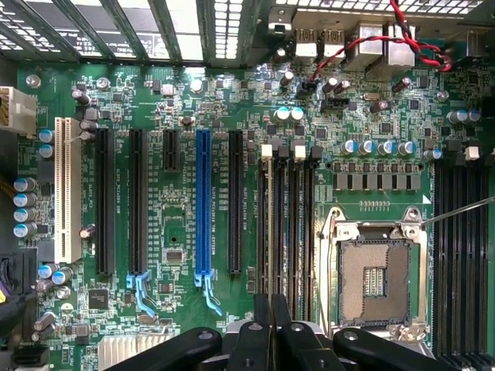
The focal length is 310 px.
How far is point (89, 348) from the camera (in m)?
0.194
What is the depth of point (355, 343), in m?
0.089
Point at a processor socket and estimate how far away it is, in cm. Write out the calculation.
Pixel: (376, 278)
Opposite edges: (318, 267), (427, 266)
Span in the image = sqrt((427 - 318)**2 + (267 - 266)**2) = 109 px
Real span ~ 7.9 cm
Depth = focal length * real span / span in the image = 310 * 7.9 / 109 = 22.5 cm
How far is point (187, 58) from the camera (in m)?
0.190
